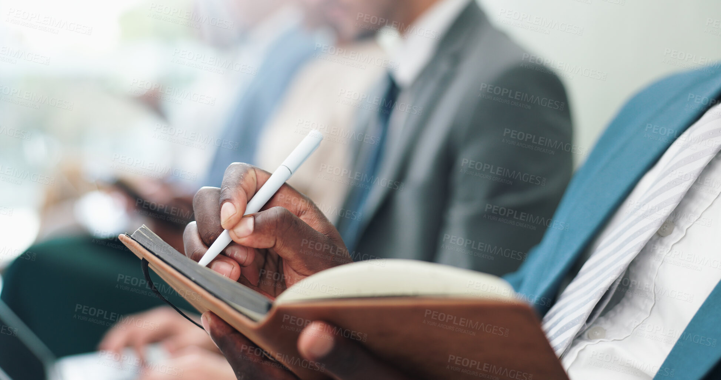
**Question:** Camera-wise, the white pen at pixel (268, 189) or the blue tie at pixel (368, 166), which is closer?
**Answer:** The white pen sits closer.

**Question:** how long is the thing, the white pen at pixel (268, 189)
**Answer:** 13.5 cm, roughly.

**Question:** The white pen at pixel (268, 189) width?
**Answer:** Approximately 1.0 cm.

